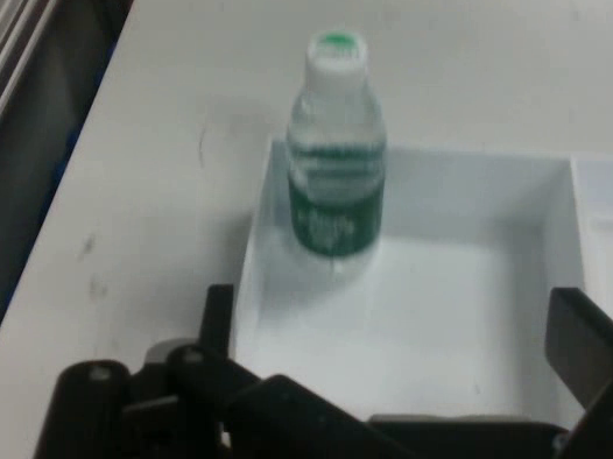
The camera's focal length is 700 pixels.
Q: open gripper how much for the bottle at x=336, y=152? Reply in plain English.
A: Something like 5.5 cm.
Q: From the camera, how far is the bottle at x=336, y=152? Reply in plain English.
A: Around 38.4 cm.
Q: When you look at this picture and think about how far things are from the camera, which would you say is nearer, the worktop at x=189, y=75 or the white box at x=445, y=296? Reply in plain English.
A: The white box is closer.
